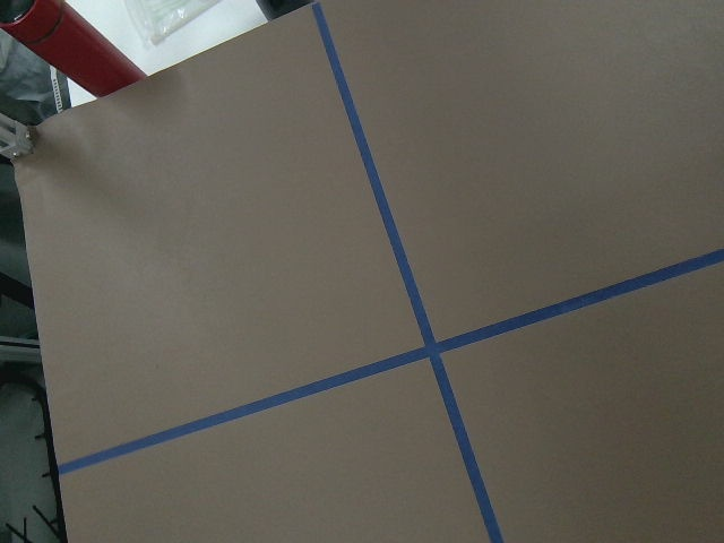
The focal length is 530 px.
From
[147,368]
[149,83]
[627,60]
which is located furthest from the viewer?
[149,83]

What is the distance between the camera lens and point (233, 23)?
0.716 metres

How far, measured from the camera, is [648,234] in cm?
44.8

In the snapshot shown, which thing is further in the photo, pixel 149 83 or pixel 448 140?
pixel 149 83

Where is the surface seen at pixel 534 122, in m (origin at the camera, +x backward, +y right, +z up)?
(-0.492, 0.161, 0.142)

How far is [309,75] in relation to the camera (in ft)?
1.832

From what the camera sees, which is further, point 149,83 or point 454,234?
point 149,83

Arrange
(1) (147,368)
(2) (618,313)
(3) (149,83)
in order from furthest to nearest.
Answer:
(3) (149,83)
(1) (147,368)
(2) (618,313)

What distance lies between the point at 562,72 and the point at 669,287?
0.220 m

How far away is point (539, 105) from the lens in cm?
49.5

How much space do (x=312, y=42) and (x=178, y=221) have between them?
0.787 ft

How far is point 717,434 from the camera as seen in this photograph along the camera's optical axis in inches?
15.98

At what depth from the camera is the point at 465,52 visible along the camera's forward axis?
52.3 cm

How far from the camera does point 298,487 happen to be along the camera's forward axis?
471 mm

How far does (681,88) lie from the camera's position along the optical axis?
46.7cm

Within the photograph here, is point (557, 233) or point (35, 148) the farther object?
point (35, 148)

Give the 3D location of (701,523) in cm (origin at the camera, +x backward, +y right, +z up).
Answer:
(-39.6, 25.8, -18.9)

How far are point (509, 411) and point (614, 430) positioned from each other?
0.270 ft

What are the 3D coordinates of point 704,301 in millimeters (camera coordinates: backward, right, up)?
(-427, 278, -22)

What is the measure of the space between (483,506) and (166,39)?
71.2cm

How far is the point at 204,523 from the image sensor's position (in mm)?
484

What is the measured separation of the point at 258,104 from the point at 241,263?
0.175 metres

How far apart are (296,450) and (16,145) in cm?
47.7
